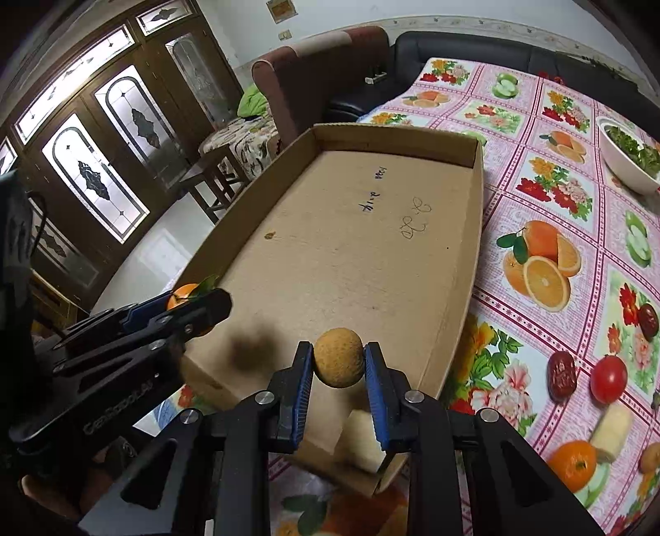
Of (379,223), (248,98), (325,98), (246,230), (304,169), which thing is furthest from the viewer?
(248,98)

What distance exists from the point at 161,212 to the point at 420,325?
3.157 metres

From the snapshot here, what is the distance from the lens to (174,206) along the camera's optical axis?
7.835 ft

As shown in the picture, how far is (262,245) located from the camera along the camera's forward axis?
0.231 meters

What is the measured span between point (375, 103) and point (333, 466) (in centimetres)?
138.6

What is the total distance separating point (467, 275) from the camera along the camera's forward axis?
0.138m

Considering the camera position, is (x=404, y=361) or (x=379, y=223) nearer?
(x=404, y=361)

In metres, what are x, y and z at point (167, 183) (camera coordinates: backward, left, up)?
(-2.264, 1.939, 1.147)

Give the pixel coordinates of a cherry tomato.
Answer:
(609, 377)

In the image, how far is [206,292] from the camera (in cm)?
13.4

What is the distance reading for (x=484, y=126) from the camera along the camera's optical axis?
10.25 inches

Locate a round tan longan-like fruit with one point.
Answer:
[339,357]

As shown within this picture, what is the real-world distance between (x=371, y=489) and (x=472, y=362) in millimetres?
97

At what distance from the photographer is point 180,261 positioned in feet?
5.732

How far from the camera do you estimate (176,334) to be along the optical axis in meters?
0.095

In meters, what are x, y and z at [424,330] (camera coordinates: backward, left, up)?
(-0.153, -0.056, -0.030)

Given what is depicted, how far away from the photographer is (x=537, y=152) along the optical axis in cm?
21.4

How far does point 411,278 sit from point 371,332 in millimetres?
48
